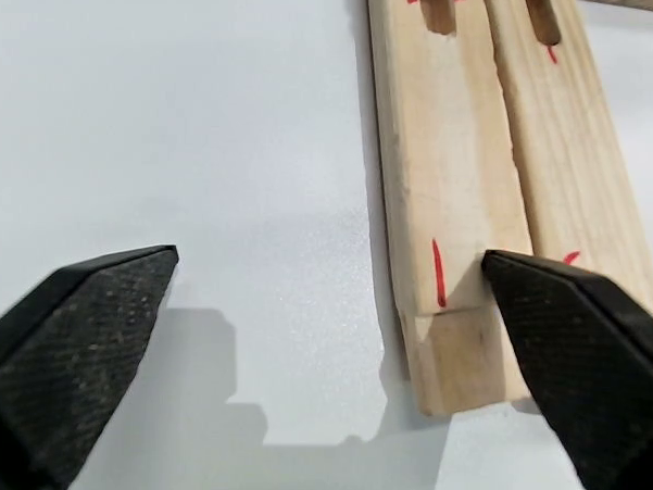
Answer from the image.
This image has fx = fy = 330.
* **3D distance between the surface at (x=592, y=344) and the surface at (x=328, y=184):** 9.1 centimeters.
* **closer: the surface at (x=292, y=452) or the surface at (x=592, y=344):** The surface at (x=592, y=344).
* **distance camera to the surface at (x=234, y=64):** 13.4 centimeters.
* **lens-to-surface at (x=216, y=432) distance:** 10.2 centimeters.
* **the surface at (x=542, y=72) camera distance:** 12.2 centimeters.
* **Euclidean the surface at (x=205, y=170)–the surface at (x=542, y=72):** 13.0 centimeters.
